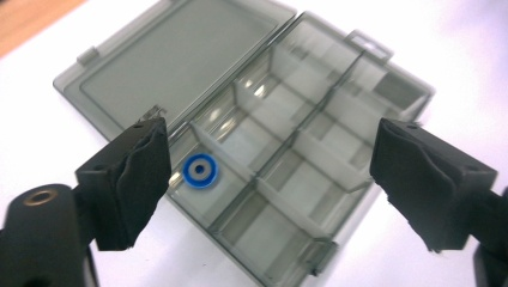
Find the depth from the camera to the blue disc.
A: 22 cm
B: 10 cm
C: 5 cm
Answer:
A
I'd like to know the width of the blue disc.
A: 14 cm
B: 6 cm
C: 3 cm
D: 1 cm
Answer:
C
